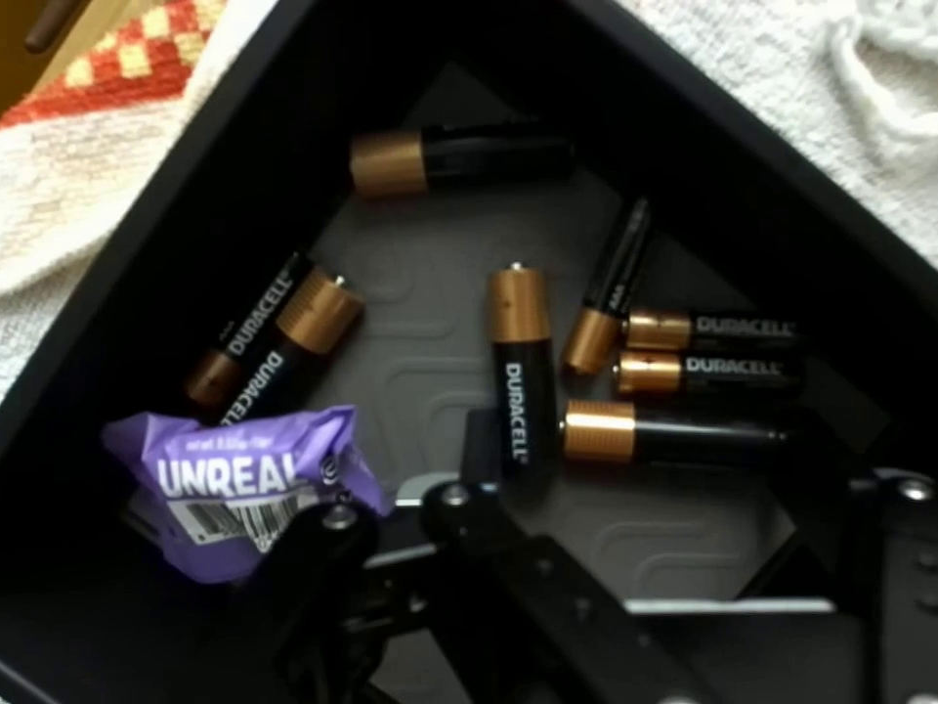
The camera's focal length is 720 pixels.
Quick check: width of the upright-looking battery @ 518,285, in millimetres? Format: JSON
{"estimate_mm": 13}

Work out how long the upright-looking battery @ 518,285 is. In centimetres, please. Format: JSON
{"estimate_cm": 4.9}

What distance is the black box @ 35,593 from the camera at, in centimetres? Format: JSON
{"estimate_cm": 15.1}

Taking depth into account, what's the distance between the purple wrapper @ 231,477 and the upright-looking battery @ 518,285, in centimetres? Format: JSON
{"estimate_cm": 7.1}

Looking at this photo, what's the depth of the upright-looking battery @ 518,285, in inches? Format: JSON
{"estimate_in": 6.2}

